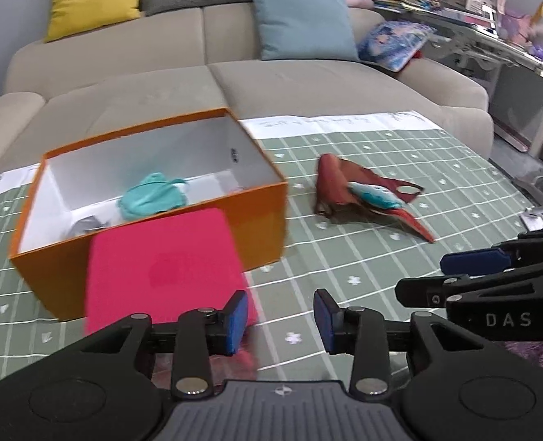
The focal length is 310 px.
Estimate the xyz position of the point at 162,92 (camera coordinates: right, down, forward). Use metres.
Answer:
(-0.321, -0.371, 0.799)

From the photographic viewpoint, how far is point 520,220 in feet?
1.412

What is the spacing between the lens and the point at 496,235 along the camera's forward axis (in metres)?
0.401

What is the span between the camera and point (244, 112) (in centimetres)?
72.2

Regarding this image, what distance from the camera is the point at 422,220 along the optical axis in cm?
42.4

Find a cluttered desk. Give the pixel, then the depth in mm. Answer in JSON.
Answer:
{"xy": [478, 28], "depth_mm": 861}

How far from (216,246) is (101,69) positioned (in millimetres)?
1187

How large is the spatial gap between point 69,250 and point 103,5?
121.6 cm

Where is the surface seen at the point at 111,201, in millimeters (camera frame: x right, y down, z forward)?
(-250, -30, 432)

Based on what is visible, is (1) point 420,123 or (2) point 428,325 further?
(1) point 420,123

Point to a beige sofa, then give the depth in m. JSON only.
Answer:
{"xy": [216, 86], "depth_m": 0.849}

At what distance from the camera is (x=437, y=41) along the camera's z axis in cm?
122.5

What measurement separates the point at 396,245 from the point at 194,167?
319mm

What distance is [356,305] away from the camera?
1.037 feet

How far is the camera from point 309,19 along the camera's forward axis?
1044 millimetres

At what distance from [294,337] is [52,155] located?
0.398 m

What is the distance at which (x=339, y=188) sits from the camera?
392 millimetres

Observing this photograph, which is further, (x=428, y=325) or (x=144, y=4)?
(x=144, y=4)

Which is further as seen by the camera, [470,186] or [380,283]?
[470,186]
